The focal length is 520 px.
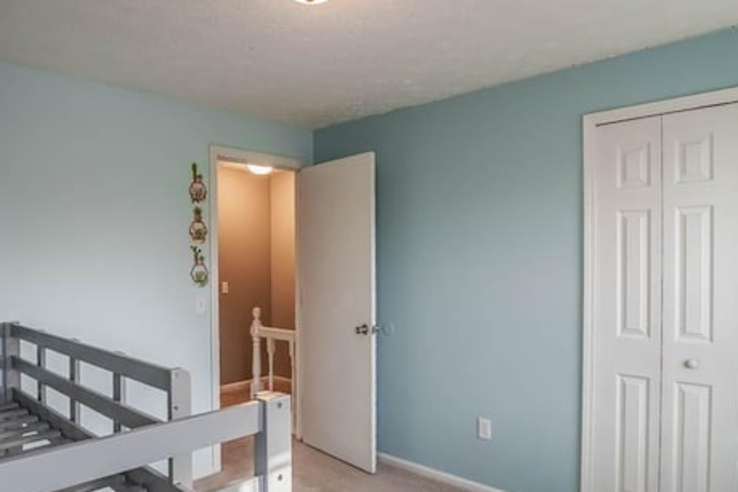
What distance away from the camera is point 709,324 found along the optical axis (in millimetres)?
2325

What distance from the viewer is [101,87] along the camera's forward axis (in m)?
2.71

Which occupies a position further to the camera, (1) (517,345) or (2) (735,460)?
(1) (517,345)

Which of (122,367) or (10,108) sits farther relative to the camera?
(10,108)

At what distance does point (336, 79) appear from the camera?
2.75 metres

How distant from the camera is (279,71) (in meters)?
2.60

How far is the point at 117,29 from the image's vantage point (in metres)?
2.08

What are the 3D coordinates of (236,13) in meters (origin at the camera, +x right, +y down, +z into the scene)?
(-0.50, -0.88, 1.98)

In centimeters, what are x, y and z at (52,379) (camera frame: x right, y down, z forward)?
(-121, 51, 186)

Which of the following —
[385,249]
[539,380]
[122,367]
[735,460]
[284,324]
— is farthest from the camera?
[284,324]

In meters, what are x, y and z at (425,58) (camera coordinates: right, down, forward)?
(0.26, -0.87, 2.51)

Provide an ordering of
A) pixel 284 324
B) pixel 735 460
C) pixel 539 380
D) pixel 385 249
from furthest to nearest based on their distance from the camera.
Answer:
1. pixel 284 324
2. pixel 385 249
3. pixel 539 380
4. pixel 735 460

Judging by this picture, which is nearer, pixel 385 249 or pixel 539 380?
pixel 539 380

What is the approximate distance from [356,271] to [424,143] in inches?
35.1

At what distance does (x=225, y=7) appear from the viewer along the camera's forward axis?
1.93m

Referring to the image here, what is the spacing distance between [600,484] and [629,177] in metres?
1.49

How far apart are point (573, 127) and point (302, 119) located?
1706mm

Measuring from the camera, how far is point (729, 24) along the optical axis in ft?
7.49

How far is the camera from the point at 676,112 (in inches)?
95.3

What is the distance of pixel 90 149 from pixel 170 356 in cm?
123

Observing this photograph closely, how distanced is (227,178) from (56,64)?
262cm

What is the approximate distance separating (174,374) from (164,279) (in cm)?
162

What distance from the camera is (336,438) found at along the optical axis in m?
3.39
